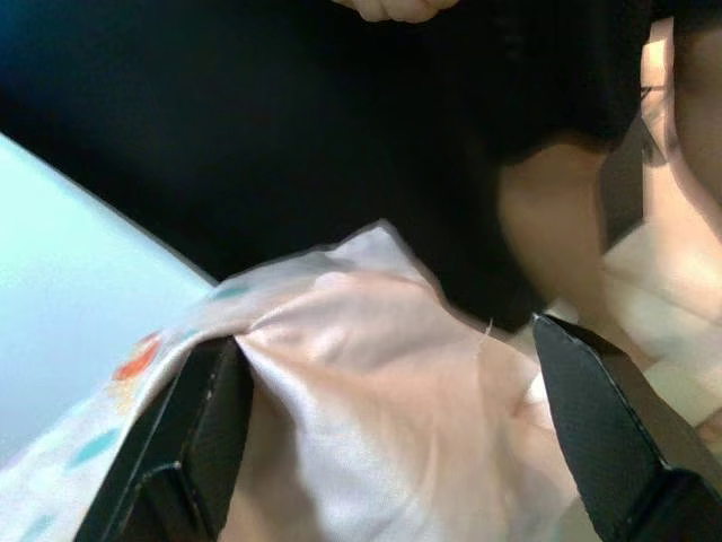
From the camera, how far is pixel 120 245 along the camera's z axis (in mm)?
375

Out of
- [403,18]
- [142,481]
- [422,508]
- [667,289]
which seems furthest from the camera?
[667,289]

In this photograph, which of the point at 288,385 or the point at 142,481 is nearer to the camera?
the point at 142,481

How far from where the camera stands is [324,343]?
0.345ft

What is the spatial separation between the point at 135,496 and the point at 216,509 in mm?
18

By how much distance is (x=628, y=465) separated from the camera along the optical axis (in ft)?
0.24

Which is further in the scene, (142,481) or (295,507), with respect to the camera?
(295,507)

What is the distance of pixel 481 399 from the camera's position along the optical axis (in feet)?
0.41

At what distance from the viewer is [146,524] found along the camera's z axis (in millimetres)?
65

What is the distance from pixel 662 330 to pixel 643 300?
0.199 ft

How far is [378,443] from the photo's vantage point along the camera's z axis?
9.1cm

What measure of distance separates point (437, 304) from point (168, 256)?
331 mm

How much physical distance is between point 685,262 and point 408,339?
936 millimetres

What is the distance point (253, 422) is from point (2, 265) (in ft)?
1.20

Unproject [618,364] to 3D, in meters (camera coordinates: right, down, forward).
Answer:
(0.047, 0.018, 0.084)

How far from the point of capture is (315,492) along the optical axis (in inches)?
3.70

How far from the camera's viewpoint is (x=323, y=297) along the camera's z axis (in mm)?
111

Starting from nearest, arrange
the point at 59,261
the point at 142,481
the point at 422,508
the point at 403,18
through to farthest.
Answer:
the point at 142,481, the point at 422,508, the point at 403,18, the point at 59,261

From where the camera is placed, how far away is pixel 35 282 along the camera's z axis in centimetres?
36.2

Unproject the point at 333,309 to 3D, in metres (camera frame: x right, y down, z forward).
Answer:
(-0.007, 0.011, 0.111)

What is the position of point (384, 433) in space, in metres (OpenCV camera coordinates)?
(0.005, 0.034, 0.093)

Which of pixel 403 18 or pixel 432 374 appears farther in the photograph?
pixel 403 18

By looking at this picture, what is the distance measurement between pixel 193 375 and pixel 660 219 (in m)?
1.02
